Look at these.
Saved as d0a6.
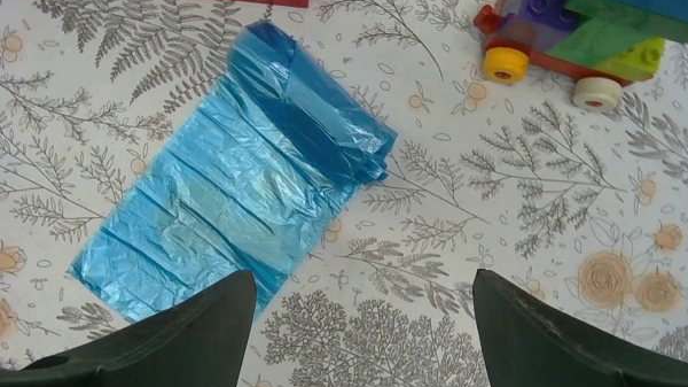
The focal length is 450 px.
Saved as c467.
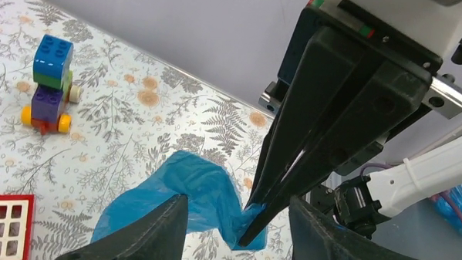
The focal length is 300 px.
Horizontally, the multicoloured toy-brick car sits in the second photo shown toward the left.
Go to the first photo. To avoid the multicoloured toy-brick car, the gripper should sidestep left.
